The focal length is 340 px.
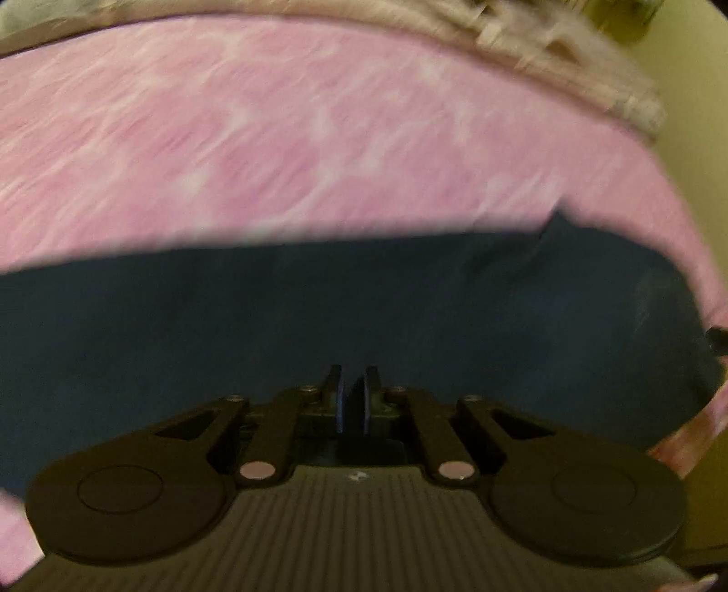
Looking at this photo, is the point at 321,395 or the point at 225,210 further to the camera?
the point at 225,210

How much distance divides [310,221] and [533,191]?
9.66 inches

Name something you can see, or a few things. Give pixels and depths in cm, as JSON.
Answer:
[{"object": "pink bedspread", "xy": [273, 137], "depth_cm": 27.3}, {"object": "dark blue garment", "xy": [346, 310], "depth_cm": 17.9}]

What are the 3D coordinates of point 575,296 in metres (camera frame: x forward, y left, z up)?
(0.226, -0.170, -0.002)

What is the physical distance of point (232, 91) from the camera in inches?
11.68

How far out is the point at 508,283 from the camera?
0.694ft

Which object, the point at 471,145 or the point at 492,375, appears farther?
the point at 471,145

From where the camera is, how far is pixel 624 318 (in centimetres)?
23.6

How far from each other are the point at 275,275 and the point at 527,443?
156 millimetres

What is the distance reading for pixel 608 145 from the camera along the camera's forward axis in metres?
0.499

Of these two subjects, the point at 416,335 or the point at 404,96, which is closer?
the point at 416,335

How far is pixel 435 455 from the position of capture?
0.066 metres

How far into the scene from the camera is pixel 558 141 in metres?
0.415

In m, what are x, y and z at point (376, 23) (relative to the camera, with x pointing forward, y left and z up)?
(0.434, -0.032, 0.449)

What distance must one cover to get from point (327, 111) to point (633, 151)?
0.742m

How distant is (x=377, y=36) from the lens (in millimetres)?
444

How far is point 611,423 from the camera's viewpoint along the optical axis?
0.185 m

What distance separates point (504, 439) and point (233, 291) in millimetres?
157
